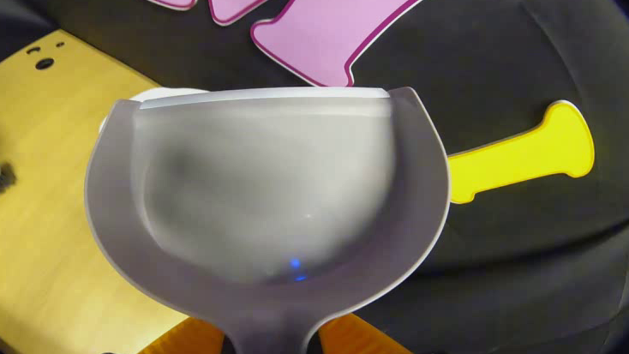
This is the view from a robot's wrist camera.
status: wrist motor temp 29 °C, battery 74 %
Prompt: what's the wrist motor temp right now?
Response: The wrist motor is at 29 °C.

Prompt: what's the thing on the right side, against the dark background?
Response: It's a flat bright yellow piece with a flared, rounded end.

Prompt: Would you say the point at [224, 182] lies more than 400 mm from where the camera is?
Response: nope

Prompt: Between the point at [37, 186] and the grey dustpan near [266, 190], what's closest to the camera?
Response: That would be the grey dustpan near [266, 190].

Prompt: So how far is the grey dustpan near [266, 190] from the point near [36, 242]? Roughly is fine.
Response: Roughly 443 mm in a straight line.

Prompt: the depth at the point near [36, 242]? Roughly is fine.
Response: I'd say 259 mm.

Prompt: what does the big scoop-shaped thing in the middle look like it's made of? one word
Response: Plastic

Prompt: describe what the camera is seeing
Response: A grey dustpan fills the middle of the view, with a dark surface behind it, pink and yellow flat shapes around it, and a tan panel on the left.

